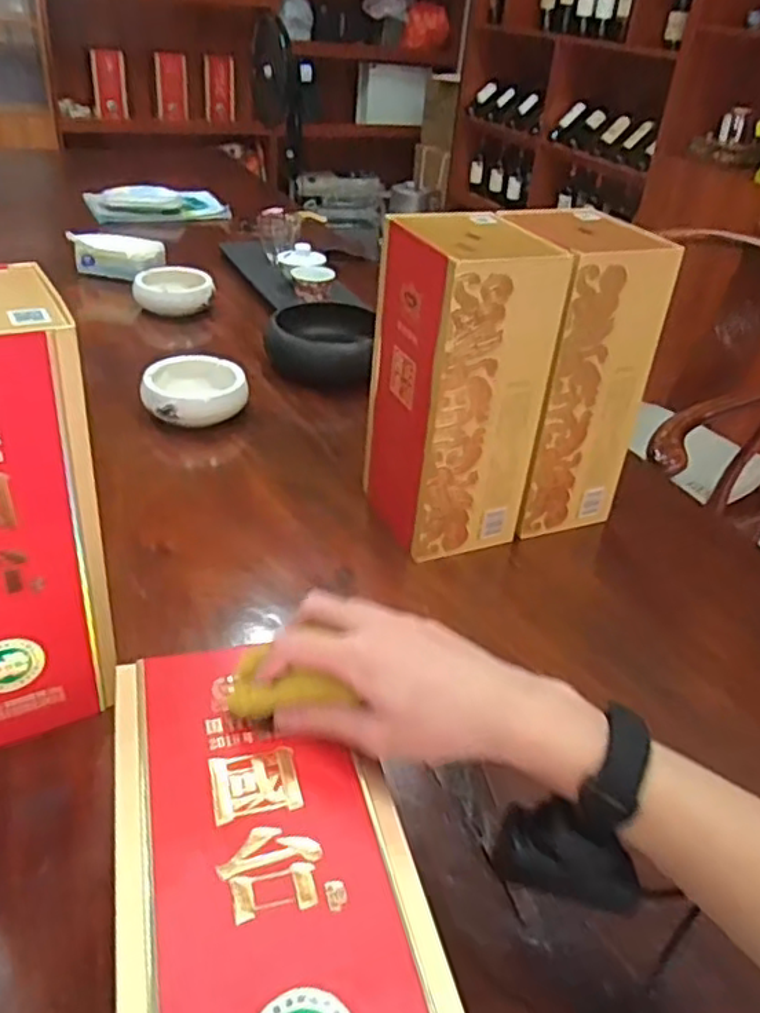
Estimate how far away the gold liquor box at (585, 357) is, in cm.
79.9
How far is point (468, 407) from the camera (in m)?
0.693
